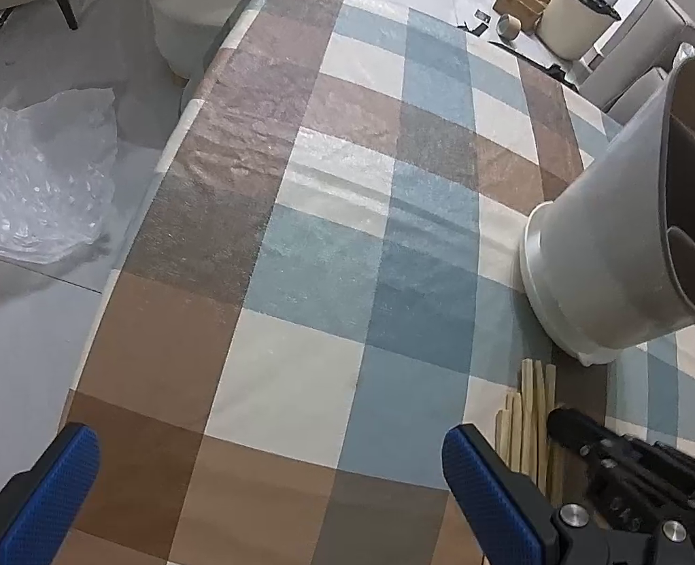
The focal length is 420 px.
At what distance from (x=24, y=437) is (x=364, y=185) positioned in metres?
0.514

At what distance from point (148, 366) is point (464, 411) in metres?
0.163

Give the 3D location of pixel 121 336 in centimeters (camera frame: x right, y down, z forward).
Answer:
(-10.4, 2.4, 17.3)

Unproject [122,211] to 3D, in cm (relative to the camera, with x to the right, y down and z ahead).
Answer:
(-32.4, -10.9, 54.3)

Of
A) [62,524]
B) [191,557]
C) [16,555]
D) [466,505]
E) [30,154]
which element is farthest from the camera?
[30,154]

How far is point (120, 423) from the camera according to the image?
158 mm

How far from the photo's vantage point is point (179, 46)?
0.563m

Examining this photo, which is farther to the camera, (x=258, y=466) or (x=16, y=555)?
(x=258, y=466)

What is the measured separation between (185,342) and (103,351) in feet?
0.130

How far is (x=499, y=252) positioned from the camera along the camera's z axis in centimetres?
26.2

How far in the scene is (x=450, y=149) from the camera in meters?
0.285

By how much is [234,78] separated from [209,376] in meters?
0.197

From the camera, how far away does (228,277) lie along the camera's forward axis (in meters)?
0.200

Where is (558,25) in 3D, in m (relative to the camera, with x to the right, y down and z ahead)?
(0.794, -0.906, 1.145)

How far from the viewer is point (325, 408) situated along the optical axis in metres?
0.191

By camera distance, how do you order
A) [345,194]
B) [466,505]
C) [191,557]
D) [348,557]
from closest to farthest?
[466,505], [191,557], [348,557], [345,194]

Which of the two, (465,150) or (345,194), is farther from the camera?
(465,150)

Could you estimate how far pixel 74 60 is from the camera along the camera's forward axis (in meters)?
0.627

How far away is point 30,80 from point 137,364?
2.622 ft

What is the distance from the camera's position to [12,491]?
5.9 cm

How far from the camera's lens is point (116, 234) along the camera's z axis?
529 millimetres

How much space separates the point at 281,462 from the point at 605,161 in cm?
22.8

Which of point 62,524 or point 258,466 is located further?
point 258,466
